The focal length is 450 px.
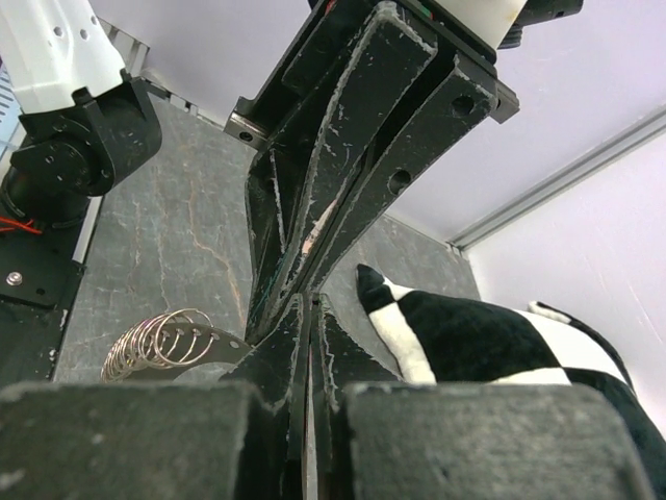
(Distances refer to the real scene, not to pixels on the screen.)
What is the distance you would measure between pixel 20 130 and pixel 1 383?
0.793 ft

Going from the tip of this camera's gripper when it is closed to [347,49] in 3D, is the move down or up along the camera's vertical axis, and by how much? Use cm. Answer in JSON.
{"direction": "up", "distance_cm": 8.3}

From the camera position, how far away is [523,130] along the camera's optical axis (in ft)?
2.561

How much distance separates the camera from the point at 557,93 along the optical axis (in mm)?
726

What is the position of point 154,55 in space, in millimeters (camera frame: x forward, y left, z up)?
(615, 249, 270)

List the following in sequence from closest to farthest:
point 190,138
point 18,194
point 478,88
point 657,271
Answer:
point 478,88
point 18,194
point 190,138
point 657,271

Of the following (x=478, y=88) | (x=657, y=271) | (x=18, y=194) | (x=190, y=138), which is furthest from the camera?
(x=657, y=271)

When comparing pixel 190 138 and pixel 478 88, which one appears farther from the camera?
pixel 190 138

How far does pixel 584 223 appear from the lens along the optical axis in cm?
82.3

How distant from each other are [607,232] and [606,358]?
10.44 inches

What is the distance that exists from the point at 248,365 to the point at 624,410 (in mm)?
590

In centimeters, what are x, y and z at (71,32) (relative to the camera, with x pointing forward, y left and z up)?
(27.9, 16.7, 13.9)

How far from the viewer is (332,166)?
15.4cm

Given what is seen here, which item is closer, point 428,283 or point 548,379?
point 548,379

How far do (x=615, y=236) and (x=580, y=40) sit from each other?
328mm

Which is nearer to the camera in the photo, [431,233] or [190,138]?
[190,138]

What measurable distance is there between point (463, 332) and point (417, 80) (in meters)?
0.467

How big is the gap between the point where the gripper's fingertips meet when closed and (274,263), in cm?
3.2

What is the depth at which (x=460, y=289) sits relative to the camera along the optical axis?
2.824 feet

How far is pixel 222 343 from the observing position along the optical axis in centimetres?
16.9

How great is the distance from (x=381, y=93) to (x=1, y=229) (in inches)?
13.84

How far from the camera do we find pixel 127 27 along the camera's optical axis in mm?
583

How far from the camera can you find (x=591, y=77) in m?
0.705

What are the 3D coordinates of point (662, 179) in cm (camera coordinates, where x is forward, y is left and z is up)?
(74.8, -53.6, 11.4)

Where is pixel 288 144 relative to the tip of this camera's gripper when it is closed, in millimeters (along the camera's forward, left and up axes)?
(33, 11, 60)

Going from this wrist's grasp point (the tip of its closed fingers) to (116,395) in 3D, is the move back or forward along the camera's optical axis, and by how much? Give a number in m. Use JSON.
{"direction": "back", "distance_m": 0.116}

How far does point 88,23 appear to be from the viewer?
0.956 feet
